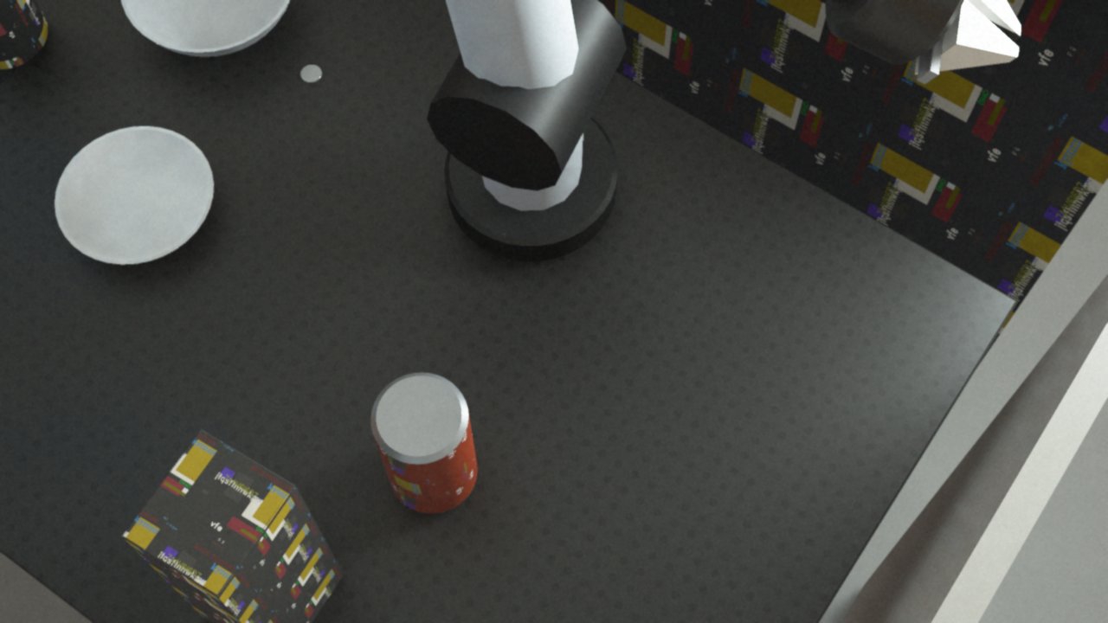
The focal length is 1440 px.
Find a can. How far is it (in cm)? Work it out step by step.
Pixel: (425, 441)
Edges: (380, 454), (471, 431)
Size in pixels = √((471 − 380)² + (454 − 431)²) = 94 px
True size ≈ 6.3 cm
Depth = focal length × true size / size in pixels = 1440 × 6.3 / 94 = 96.5 cm
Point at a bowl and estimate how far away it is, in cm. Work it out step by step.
Pixel: (134, 195)
Edges: (62, 231), (206, 159)
Size in pixels = √((206 − 62)² + (231 − 159)²) = 161 px
True size ≈ 12.6 cm
Depth = focal length × true size / size in pixels = 1440 × 12.6 / 161 = 112.7 cm
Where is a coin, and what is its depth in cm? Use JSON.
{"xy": [311, 73], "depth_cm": 122.6}
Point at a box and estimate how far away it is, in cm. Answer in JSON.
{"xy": [235, 539], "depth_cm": 84.1}
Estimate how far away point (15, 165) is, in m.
1.192
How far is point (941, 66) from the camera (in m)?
0.768
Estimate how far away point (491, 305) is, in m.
1.137
